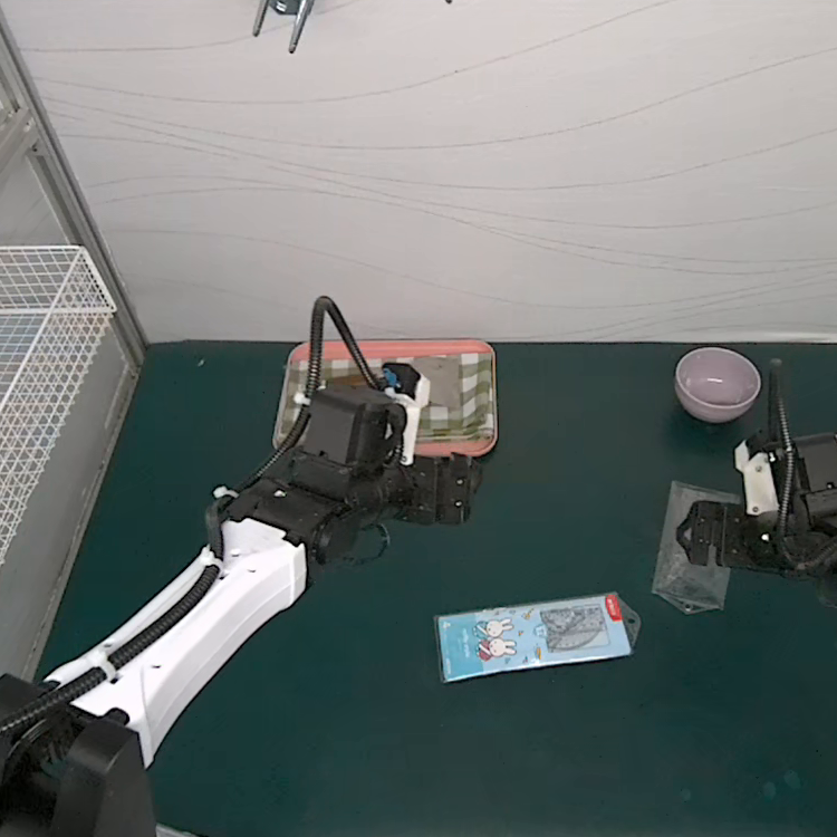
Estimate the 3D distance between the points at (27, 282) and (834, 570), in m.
0.79
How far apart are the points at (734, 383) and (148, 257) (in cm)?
83.6
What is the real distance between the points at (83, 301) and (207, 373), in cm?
44.5
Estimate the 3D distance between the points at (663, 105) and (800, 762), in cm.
76.1
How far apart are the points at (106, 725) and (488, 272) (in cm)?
83.8
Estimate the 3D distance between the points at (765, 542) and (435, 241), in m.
0.60
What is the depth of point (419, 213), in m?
1.10
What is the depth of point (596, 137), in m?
1.02
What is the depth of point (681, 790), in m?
0.83
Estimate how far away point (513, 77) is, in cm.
94.6
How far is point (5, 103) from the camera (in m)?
0.92
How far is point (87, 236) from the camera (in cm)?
106.9
